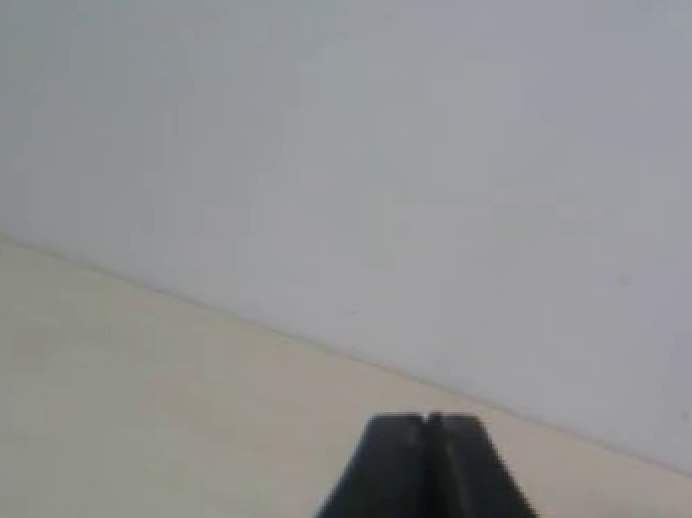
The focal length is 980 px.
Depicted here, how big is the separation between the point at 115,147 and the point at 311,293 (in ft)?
0.55

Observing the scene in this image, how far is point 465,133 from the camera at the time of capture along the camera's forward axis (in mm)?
642

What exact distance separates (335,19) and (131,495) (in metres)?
0.31

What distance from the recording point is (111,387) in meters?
0.59

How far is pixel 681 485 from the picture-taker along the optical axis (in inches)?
27.46

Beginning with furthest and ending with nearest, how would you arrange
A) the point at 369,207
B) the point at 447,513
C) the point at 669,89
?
the point at 369,207 → the point at 669,89 → the point at 447,513

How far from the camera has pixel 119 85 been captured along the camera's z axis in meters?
0.67

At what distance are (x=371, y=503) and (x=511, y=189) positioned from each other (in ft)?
1.88

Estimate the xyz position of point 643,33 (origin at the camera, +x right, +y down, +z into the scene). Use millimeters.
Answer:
(185, -141, 598)

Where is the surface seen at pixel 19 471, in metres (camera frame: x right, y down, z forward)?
(-0.156, 0.102, 0.496)

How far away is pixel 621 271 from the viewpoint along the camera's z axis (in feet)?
2.16

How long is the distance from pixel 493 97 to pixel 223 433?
10.57 inches

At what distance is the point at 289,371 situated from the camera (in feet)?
2.22

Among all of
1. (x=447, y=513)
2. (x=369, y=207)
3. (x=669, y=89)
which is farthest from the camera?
(x=369, y=207)

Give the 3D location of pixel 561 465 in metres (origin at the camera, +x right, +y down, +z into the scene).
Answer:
(0.147, 0.141, 0.669)

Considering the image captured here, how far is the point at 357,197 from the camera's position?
0.67 metres

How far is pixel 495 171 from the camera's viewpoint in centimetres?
64.8

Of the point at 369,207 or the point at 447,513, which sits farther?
the point at 369,207

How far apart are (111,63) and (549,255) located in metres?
0.32

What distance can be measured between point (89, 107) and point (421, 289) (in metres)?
0.26

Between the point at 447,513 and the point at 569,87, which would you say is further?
the point at 569,87

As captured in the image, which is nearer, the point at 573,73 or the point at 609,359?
the point at 573,73

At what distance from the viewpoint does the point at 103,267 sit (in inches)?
28.52
